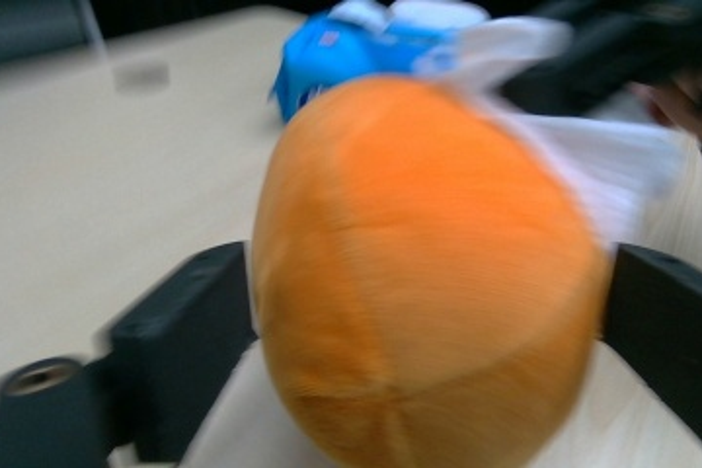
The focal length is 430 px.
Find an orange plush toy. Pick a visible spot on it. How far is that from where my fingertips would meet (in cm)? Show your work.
Where the fingertips would meet: at (425, 262), depth ≈ 11.4 cm
Orange plush toy: at (431, 256), depth ≈ 7.3 cm
Forward = object depth - fingertip depth = 7.3 - 11.4 = -4.1 cm
Right of the fingertips ≈ -0.2 cm
Down from the fingertips ≈ -0.4 cm
Total distance = sqrt(forward^2 + right^2 + down^2) = sqrt((-4.1)^2 + (-0.2)^2 + (-0.4)^2) = 4.1 cm
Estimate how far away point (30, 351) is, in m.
0.184
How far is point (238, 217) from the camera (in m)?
0.259
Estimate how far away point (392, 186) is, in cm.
7.7
